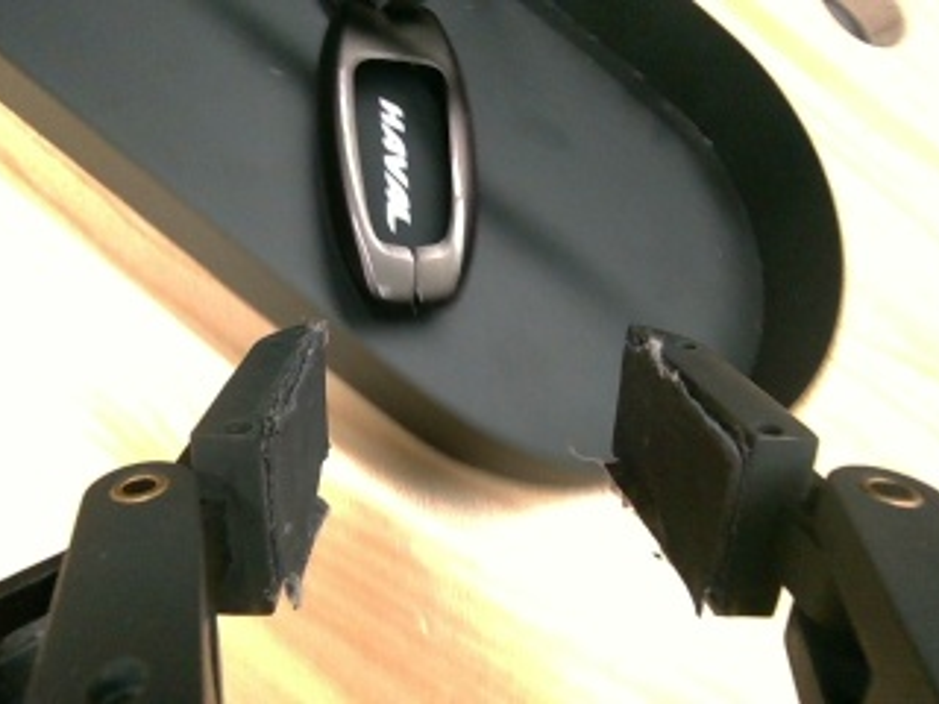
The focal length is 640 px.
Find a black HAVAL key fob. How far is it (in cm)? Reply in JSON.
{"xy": [397, 148], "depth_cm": 16.8}
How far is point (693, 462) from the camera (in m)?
0.07
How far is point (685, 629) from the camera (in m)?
0.16
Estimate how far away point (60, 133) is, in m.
0.16
